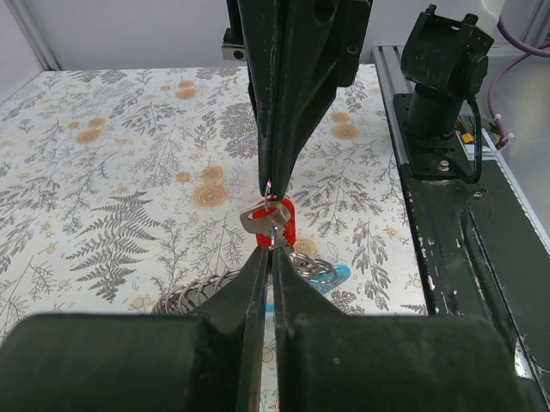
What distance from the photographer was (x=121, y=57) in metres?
0.741

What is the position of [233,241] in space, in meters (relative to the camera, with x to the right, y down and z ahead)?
(-0.047, 0.034, 0.363)

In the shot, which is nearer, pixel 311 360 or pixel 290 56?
pixel 311 360

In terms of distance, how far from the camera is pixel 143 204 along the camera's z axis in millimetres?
413

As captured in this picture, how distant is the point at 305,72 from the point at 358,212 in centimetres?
26.3

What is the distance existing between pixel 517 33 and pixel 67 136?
83.3 cm

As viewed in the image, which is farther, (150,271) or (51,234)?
(51,234)

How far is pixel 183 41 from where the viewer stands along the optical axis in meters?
0.704

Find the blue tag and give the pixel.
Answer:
(337, 275)

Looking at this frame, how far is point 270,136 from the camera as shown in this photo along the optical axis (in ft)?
0.480

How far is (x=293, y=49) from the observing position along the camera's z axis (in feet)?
0.440

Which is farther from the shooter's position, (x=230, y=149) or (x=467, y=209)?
(x=230, y=149)

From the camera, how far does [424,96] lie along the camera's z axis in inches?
16.28

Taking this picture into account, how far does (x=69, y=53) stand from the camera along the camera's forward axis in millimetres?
750

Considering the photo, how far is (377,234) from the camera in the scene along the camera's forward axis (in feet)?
1.171

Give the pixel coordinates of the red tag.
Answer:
(288,227)

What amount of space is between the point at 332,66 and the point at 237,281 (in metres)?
0.120

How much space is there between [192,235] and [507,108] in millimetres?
498

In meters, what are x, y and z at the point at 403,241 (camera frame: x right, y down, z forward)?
(0.132, 0.033, 0.348)
